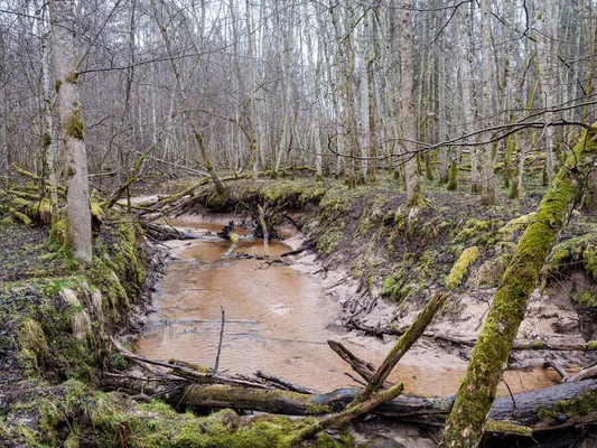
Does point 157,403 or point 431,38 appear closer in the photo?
point 157,403

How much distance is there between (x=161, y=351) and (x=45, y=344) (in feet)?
7.42

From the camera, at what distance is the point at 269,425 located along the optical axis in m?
3.53

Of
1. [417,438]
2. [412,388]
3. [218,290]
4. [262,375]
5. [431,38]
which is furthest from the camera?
[431,38]

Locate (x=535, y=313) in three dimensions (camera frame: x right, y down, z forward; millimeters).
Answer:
(3267, 1225, 5891)

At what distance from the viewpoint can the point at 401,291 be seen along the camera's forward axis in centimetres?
783

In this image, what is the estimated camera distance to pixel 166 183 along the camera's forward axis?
26924mm

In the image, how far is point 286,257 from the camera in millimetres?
13094

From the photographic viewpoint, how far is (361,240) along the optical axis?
36.1ft

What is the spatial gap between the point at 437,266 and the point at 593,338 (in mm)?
2847

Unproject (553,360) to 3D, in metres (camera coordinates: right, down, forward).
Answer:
(3.20, 1.71, 5.36)

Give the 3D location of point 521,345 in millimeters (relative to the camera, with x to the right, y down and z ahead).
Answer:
(2279, 1242, 4380)

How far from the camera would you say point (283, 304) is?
8.82m

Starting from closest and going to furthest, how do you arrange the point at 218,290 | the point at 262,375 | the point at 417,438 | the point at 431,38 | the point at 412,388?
the point at 417,438 → the point at 262,375 → the point at 412,388 → the point at 218,290 → the point at 431,38

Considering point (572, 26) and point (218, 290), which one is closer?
point (218, 290)

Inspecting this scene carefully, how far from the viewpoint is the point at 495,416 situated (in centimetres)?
356

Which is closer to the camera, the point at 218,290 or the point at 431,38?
the point at 218,290

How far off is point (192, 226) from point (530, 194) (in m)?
13.6

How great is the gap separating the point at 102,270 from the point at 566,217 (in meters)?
6.40

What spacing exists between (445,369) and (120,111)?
18.6 meters

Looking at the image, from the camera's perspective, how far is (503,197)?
10557 millimetres

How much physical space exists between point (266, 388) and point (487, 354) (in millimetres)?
2081

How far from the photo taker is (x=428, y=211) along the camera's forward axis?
939cm
